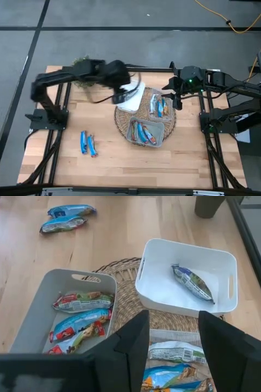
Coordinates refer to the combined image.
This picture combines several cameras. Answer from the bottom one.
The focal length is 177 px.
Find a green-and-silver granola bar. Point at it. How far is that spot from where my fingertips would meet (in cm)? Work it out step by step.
Where the fingertips would meet: at (173, 323), depth ≈ 10.9 cm
Green-and-silver granola bar: at (192, 282), depth ≈ 41.2 cm
Ahead = object depth − fingertip depth = 41.2 − 10.9 = 30.3 cm
Right of the fingertips ≈ 7.3 cm
Down from the fingertips ≈ -4.4 cm
Straight-line distance = √(ahead² + right² + down²) = √(30.3² + 7.3² + (-4.4)²) = 31.5 cm
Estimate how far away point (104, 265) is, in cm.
44.7
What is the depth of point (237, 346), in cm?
6.6
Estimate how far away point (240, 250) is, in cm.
51.1
